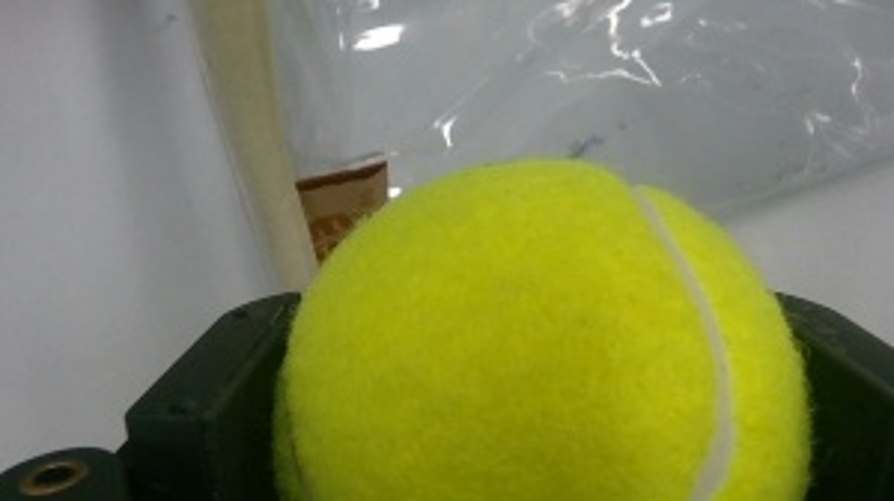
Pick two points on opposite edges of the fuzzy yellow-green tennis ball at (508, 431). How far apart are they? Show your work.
Actual size ≈ 6.5 cm
Endpoints: (277, 444), (807, 416)
Apparent size = √((807 − 277)² + (444 − 416)²) = 531 px
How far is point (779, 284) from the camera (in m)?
0.162
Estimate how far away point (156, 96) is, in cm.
19.8
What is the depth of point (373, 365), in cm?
7.2
